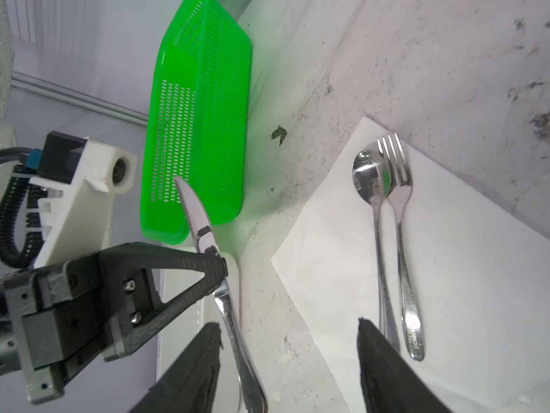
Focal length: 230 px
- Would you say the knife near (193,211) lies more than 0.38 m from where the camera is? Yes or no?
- no
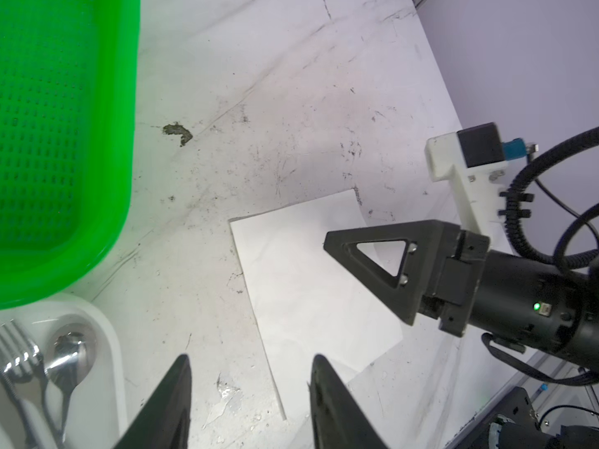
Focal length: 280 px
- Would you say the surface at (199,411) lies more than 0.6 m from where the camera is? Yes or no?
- no
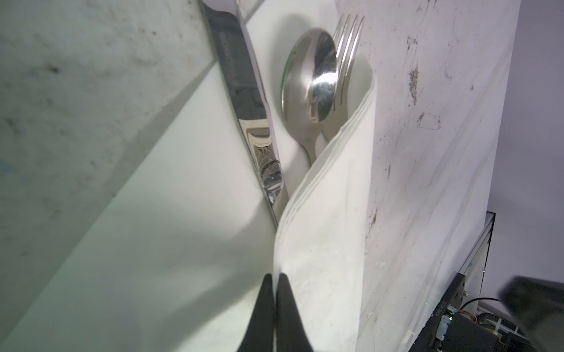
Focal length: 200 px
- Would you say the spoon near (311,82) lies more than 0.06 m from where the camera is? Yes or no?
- yes
